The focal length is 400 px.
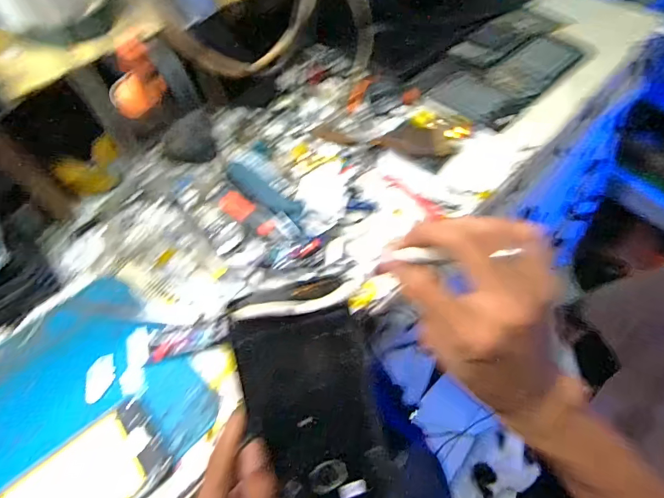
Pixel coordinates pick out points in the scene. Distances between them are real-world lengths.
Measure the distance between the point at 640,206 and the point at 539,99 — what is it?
76.4 cm

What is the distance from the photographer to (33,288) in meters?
0.407

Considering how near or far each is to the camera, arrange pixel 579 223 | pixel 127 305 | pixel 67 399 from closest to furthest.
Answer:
pixel 67 399
pixel 127 305
pixel 579 223

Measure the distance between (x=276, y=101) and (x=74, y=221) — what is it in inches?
11.34

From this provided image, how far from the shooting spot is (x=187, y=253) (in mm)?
431

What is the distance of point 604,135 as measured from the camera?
27.79 inches

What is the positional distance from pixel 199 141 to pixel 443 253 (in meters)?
0.405

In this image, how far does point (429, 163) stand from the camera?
469mm

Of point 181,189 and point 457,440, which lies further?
point 457,440

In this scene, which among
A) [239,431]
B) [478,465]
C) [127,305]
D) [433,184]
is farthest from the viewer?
[478,465]

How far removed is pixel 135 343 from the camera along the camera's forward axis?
14.70 inches

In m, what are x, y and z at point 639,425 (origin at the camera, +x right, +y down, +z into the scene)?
(0.672, 0.384, 0.839)

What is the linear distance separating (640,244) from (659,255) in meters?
0.069

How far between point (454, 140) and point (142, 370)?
0.410m

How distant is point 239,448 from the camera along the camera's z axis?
227 millimetres

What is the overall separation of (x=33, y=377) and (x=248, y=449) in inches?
10.14

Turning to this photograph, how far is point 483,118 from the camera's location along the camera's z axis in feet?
1.654

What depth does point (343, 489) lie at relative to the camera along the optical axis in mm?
251

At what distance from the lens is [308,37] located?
0.604 meters

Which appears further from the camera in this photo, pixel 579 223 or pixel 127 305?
pixel 579 223

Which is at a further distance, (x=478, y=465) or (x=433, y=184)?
(x=478, y=465)

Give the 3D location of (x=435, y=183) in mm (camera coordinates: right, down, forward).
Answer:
(120, -76, 453)

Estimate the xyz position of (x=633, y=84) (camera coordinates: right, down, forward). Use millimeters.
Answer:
(524, -287, 653)
